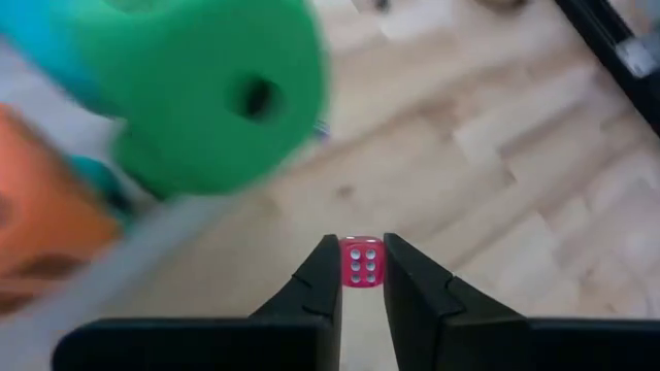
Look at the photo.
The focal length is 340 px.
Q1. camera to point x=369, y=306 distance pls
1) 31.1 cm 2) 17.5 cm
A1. 1)

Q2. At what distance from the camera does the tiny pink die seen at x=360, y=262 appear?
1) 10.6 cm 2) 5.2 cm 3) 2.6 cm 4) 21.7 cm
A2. 1)

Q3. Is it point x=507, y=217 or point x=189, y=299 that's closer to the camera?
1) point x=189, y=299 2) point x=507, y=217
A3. 1)

